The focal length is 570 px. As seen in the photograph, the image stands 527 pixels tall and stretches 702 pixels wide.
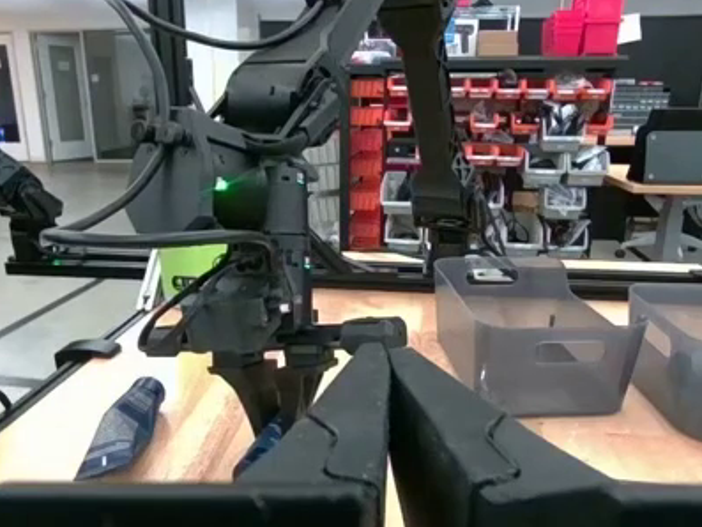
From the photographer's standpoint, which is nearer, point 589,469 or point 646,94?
point 589,469

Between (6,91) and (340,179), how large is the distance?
354.8cm

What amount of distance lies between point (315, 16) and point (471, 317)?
257 mm

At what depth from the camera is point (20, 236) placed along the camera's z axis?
2.585 ft

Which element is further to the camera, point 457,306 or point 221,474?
point 457,306

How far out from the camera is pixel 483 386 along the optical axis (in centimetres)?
46.3

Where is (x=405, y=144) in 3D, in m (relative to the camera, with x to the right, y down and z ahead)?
(0.226, -0.497, 2.421)

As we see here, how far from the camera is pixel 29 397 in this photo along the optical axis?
0.480 meters

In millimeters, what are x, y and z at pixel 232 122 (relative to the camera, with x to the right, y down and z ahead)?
(-77, -91, 372)

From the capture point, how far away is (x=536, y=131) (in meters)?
2.253

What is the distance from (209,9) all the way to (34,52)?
1448 mm

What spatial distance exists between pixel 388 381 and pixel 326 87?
12.40 inches

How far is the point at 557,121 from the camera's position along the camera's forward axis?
218.7cm

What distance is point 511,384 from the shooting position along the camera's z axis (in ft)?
1.504

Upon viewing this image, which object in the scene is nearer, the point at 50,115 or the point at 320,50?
the point at 320,50

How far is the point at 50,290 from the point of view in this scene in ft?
10.152

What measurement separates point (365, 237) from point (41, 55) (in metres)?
3.576

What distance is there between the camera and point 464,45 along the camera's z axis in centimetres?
229.2

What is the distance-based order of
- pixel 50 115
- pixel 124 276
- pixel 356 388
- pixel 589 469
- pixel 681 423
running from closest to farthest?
pixel 589 469
pixel 356 388
pixel 681 423
pixel 124 276
pixel 50 115

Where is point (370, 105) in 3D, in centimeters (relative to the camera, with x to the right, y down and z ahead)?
(8.1, -68.5, 250.6)

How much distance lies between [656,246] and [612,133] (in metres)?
0.570

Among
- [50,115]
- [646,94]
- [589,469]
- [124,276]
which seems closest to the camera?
[589,469]

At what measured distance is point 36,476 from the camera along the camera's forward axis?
381 millimetres
